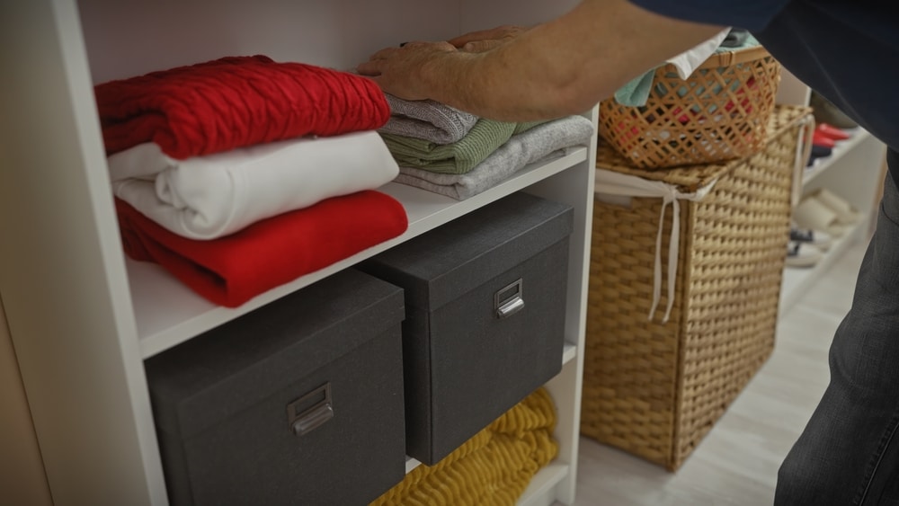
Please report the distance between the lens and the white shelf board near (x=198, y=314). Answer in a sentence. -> The white shelf board near (x=198, y=314) is at a depth of 1.459 meters.
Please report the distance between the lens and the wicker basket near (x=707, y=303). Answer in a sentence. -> The wicker basket near (x=707, y=303) is at a depth of 2.277 meters.
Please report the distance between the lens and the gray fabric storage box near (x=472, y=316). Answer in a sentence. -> The gray fabric storage box near (x=472, y=316) is at a depth of 1.788 meters.
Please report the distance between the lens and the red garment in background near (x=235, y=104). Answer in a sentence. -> The red garment in background near (x=235, y=104) is at a depth of 1.428 meters.
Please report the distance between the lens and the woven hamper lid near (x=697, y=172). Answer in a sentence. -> The woven hamper lid near (x=697, y=172) is at a depth of 2.147 meters.
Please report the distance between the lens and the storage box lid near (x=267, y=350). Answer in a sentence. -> The storage box lid near (x=267, y=350) is at a depth of 1.524 meters.
